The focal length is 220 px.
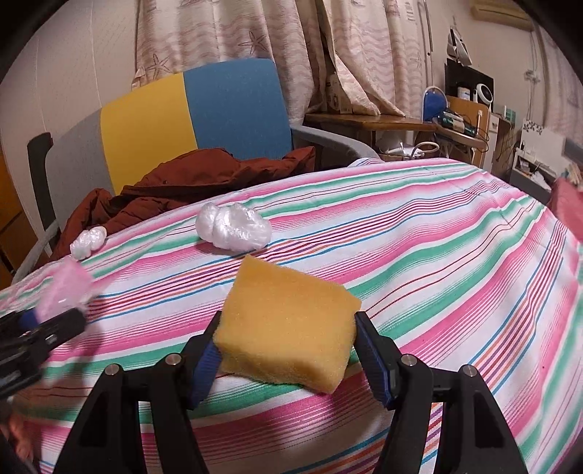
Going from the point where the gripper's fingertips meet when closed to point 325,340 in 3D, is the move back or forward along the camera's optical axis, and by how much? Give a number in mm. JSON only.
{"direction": "back", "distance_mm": 32}

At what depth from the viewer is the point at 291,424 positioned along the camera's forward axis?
94mm

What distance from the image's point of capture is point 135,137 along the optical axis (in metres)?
0.604

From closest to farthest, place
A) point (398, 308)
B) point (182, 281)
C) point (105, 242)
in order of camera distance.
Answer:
1. point (398, 308)
2. point (182, 281)
3. point (105, 242)

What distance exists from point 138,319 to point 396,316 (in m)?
0.203

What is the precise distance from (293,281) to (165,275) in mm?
145

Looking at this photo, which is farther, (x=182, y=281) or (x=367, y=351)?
(x=182, y=281)

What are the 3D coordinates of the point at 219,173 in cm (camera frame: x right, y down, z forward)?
(-14.0, -16.4, 41.5)

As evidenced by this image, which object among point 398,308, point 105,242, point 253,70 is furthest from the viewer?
point 253,70

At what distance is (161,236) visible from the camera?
9.63 inches

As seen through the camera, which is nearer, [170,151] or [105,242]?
[105,242]

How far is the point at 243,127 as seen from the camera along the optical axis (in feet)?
2.441

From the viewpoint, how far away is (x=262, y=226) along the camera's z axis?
0.639 feet

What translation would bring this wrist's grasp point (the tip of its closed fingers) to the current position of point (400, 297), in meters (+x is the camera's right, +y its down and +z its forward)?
(0.081, -0.006, 0.020)

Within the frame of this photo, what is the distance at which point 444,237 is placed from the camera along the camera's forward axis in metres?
0.195

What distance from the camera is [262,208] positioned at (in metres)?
0.268

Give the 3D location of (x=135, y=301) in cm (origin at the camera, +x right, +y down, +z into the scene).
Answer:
(-14.3, 4.3, 17.0)

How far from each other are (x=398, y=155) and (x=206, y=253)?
897mm

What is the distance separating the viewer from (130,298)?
0.172 m

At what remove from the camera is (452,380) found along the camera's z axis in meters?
0.060

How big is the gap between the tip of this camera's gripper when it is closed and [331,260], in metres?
0.078

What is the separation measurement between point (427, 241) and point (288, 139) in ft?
2.584

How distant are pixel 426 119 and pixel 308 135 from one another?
3.964 feet

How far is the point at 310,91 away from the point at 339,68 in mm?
193

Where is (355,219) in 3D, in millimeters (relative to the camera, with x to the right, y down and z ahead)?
(71, -39, 234)

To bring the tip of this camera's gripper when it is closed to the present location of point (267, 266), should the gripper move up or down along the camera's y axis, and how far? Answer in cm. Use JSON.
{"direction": "up", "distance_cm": 3.1}

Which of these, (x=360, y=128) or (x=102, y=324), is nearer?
(x=102, y=324)
